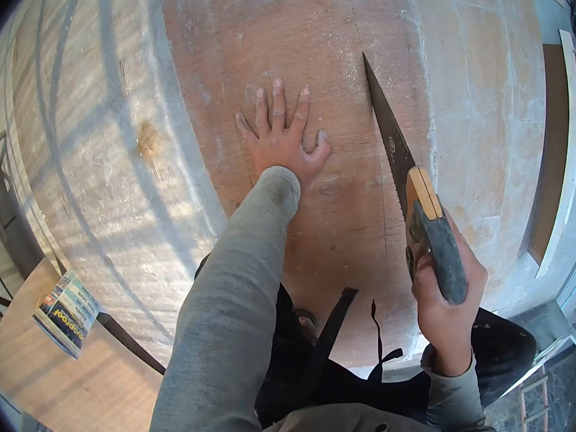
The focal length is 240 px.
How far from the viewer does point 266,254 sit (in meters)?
0.248

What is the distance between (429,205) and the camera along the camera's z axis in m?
0.196

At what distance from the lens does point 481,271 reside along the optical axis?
16.4 cm

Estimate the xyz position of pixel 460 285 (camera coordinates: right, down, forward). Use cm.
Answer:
(14.7, 6.1, 16.4)

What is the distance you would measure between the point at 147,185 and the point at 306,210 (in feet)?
1.172

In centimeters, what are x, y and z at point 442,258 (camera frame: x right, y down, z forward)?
(13.3, 3.7, 17.6)

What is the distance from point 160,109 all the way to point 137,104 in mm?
67

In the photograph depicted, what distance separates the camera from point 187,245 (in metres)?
0.555

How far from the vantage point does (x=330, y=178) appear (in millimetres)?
399

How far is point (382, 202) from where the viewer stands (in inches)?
16.11

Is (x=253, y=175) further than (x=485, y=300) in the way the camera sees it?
No

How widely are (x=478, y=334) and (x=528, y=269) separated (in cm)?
91.8

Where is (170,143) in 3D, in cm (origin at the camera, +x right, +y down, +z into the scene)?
(-23.1, -13.9, 41.6)

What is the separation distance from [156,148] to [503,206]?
0.912m

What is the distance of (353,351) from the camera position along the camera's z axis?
2.249 ft

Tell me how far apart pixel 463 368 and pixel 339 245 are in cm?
33.0

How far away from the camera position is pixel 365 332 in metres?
0.616

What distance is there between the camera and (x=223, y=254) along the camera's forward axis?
224 millimetres

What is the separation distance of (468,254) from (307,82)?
1.011 feet

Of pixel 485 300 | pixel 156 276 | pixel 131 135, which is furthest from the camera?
pixel 485 300

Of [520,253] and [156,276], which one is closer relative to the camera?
[156,276]

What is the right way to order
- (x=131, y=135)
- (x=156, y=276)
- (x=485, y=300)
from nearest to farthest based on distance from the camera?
(x=131, y=135)
(x=156, y=276)
(x=485, y=300)

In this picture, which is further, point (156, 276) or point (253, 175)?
point (156, 276)
